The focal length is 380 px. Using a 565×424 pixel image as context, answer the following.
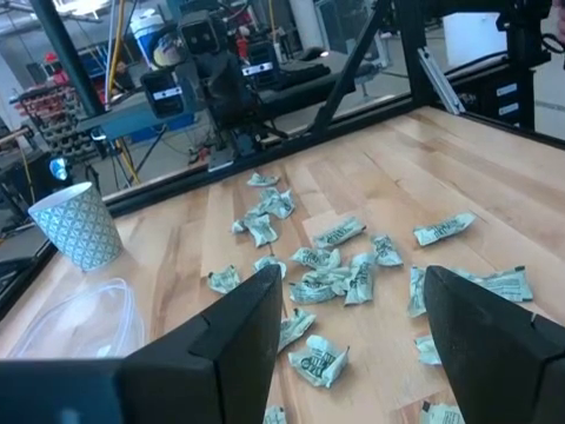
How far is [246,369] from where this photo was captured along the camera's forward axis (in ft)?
0.235

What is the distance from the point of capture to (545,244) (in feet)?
0.816

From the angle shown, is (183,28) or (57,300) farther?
(183,28)

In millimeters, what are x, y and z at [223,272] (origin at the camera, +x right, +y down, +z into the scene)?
(-52, 54, 348)

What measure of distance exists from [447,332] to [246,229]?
1.039ft

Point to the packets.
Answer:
(359, 283)

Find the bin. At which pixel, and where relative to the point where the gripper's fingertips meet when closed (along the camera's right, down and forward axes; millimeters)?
[79,230], offset (-251, 1, 349)

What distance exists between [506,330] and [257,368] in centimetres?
4.8

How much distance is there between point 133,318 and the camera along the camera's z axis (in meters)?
0.336

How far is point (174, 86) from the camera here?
0.546 m

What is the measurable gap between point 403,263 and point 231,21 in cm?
42.7

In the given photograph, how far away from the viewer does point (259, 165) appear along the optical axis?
54.4cm

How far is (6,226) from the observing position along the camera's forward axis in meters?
3.197

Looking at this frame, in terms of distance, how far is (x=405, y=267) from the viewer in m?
0.274

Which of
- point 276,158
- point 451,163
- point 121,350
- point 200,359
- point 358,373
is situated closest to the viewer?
point 200,359

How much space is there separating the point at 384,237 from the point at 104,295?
27.1 cm

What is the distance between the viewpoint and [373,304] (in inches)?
10.20

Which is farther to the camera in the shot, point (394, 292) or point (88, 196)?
point (88, 196)

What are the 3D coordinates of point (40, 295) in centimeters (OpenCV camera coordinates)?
(-25.2, 8.7, 42.2)
